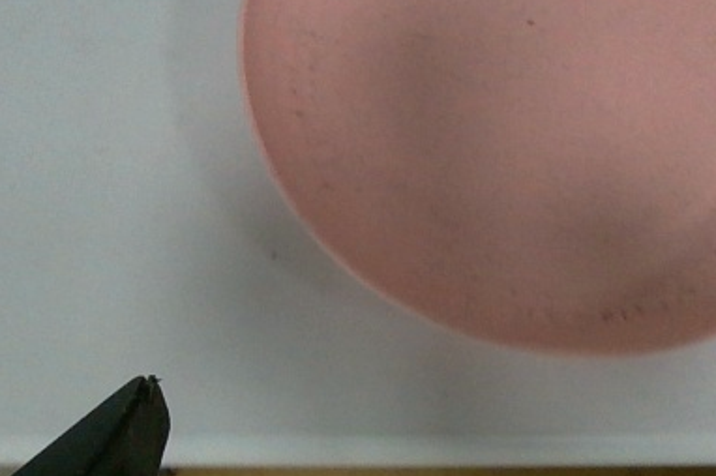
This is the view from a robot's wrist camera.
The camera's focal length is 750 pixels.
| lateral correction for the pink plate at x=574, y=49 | right |
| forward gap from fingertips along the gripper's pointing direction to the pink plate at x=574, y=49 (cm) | 20 |
